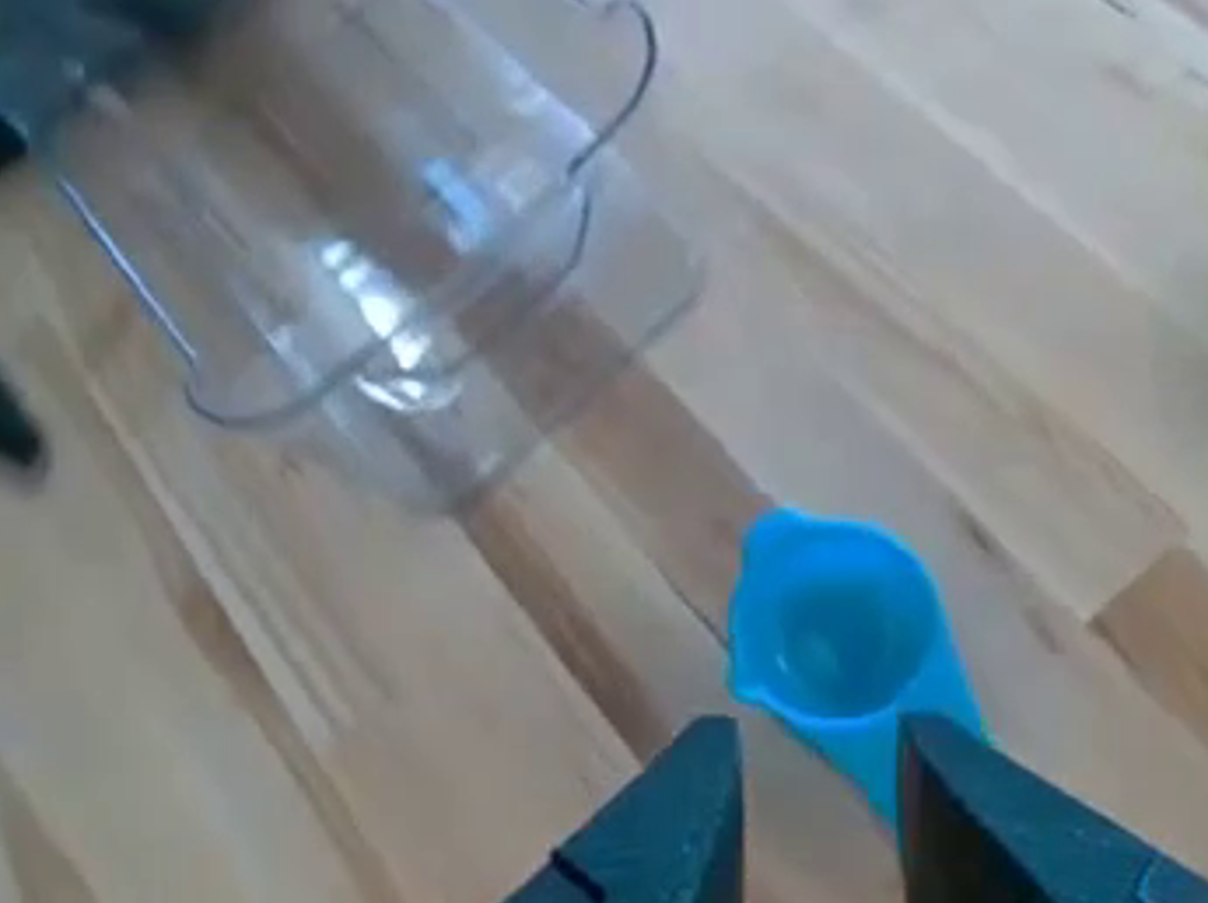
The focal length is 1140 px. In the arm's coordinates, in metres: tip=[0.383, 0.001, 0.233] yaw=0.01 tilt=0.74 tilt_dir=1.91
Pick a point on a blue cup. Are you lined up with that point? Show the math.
Blue cup: pixel (845, 652)
Going straight down, the gripper lands at: (993, 891)
Offset right in the picture ≈ -0.038 m
Offset up in the picture ≈ 0.069 m
Picture right, in the arm's axes = (cos(yaw), sin(yaw)) = (cos(0.01), sin(0.01)) = (1.000, 0.010)
Picture up, in the arm's axes = (-sin(yaw), cos(yaw)) = (-0.010, 1.000)
Move = offset right × picture right + offset up × picture up = -0.038 × (1.000, 0.010) + 0.069 × (-0.010, 1.000) = (-0.039, 0.069) m
Goal = tip + move = (0.383, 0.001) + (-0.039, 0.069) = (0.344, 0.070) m
Length of the move = √((-0.039)² + 0.069²) = 0.079 m
Lined up (within 0.02 m)? 0.079 ≥ 0.02, so no
